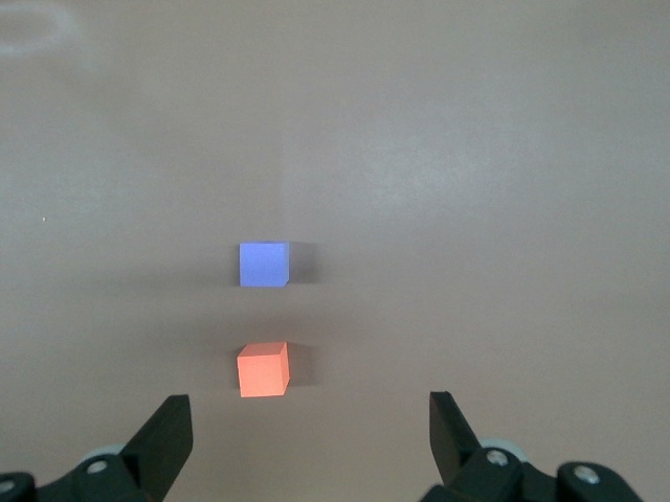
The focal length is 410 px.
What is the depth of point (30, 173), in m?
0.605
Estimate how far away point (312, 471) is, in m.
0.654
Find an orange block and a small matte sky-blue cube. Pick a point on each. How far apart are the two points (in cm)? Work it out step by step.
Orange block: pixel (262, 361), depth ≈ 57.1 cm
Small matte sky-blue cube: pixel (264, 260), depth ≈ 55.2 cm
Gap in the image plane ≈ 14.2 cm
Depth gap = 57.1 − 55.2 = 1.9 cm
Distance = √(gap in the image plane² + depth gap²) = √(14.2² + 1.9²) = 14.3 cm
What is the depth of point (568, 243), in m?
0.601
